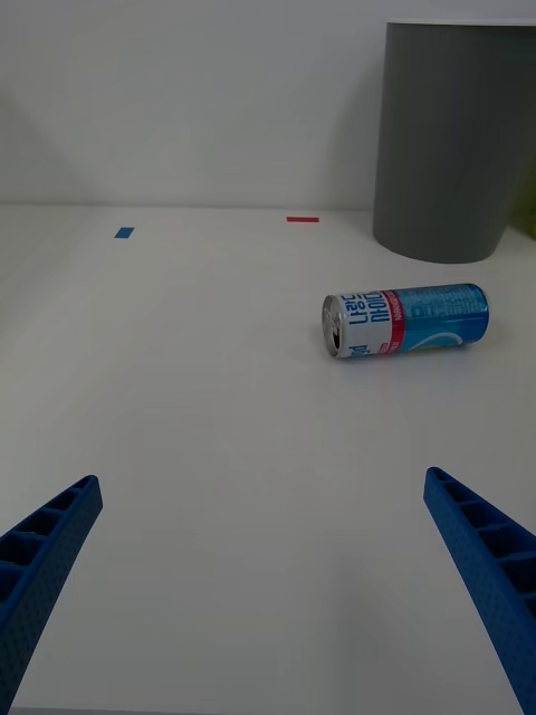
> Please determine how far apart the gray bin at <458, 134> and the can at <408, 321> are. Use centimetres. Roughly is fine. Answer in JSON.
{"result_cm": 22}
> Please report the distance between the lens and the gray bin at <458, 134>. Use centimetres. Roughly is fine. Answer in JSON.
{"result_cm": 43}
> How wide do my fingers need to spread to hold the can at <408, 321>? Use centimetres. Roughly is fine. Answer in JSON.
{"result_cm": 5}
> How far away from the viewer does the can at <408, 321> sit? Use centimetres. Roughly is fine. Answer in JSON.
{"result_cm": 35}
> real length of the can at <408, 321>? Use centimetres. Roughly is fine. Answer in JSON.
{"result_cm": 14}
